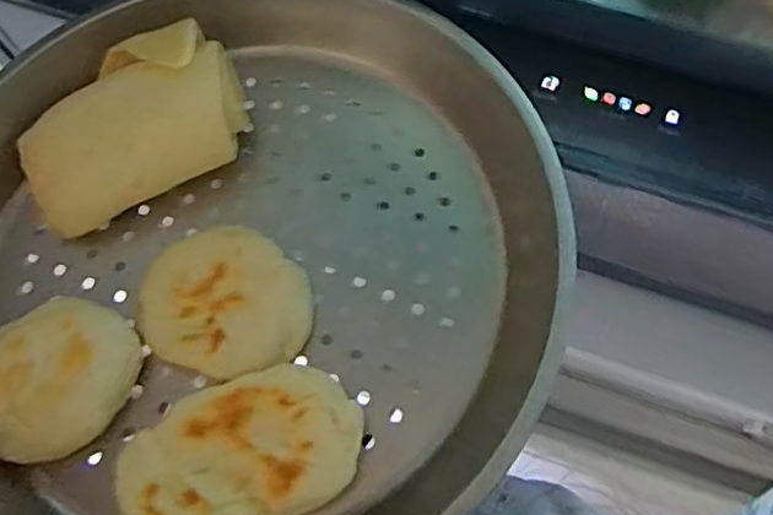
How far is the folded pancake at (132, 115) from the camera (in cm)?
39.2
